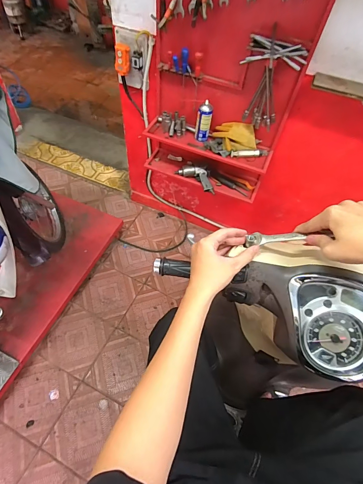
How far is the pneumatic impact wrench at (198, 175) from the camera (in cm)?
143.0
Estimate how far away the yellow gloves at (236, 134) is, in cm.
126.4
